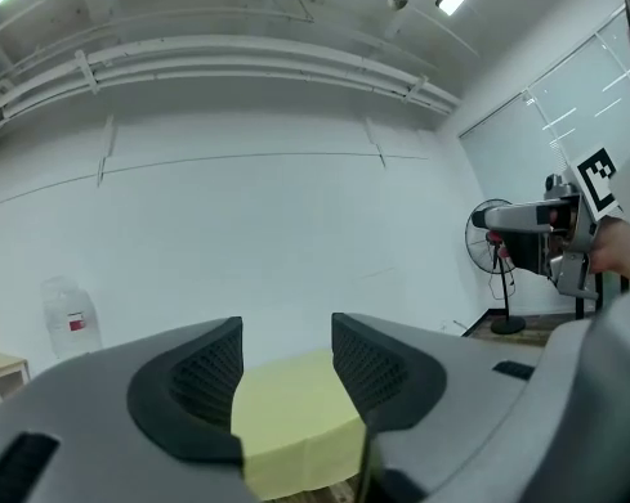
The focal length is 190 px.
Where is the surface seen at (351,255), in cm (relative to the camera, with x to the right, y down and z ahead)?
(27.3, 3.1, 148.2)

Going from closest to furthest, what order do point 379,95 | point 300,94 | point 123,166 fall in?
1. point 123,166
2. point 300,94
3. point 379,95

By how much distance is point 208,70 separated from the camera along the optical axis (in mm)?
892

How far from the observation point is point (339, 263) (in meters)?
1.433

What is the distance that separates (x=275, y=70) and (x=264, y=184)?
938 millimetres

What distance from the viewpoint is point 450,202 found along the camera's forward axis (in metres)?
2.147

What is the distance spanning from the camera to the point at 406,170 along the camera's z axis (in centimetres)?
191.9

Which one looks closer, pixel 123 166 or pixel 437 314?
pixel 123 166

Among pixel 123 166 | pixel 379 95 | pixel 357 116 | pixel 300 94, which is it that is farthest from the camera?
pixel 379 95

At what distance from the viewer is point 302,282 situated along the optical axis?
130.6cm

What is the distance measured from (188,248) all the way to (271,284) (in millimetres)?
574

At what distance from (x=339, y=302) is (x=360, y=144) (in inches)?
57.64

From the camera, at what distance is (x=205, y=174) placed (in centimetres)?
114.5

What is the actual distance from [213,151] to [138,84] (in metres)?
1.211

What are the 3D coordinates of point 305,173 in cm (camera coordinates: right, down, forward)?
(-6.1, -61.7, 144.6)

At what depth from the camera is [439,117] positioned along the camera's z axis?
7.375 feet

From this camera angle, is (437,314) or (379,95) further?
(379,95)

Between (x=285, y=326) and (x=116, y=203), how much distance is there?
1.414 m

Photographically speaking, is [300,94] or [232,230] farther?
[300,94]

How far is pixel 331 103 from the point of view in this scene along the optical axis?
1705 millimetres

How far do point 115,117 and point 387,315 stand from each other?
281.2 cm

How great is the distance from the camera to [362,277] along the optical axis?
149.2 cm

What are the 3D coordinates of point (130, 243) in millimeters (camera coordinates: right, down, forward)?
(-1148, -13, 904)
